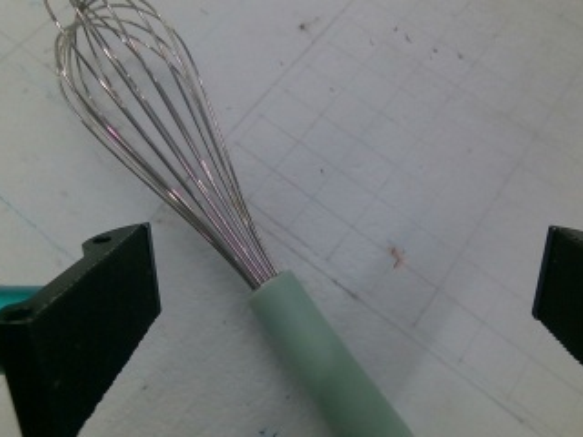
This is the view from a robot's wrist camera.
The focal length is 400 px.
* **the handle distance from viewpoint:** 147 millimetres
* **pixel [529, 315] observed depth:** 172 millimetres
